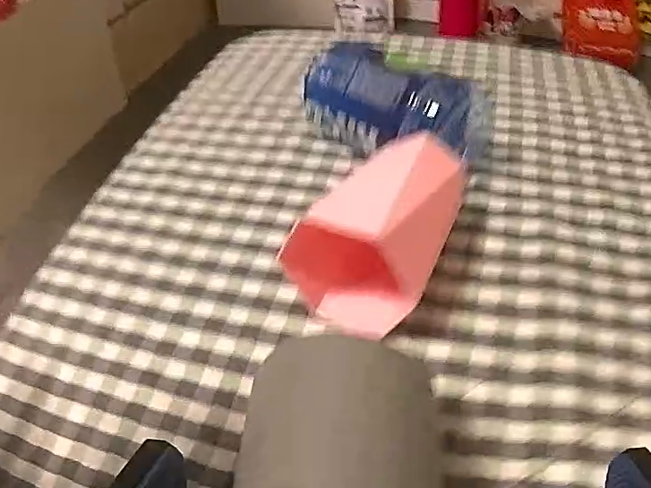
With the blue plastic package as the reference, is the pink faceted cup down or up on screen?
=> down
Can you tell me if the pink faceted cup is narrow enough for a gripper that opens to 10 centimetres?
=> yes
